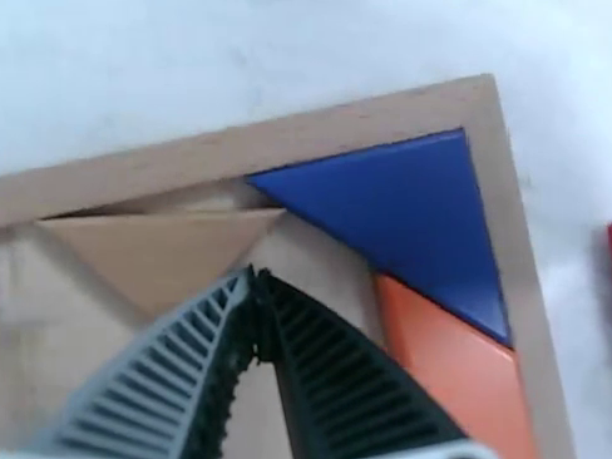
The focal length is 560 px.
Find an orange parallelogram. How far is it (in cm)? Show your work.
Location: (450, 380)
Edge pixels: (375, 277), (532, 434)
Size in the image = √((532 − 375)² + (434 − 277)²) = 222 px
Actual size ≈ 4.9 cm
Depth = focal length × actual size ÷ size in the image = 560 × 4.9 ÷ 222 = 12.4 cm
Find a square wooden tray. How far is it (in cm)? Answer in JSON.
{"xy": [263, 143], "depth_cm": 11.5}
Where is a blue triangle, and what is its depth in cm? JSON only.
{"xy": [401, 206], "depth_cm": 11.8}
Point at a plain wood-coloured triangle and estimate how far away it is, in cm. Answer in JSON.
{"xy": [154, 250], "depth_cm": 11.4}
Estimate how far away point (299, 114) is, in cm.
11.6
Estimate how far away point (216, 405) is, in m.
0.09
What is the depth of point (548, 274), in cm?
13.3
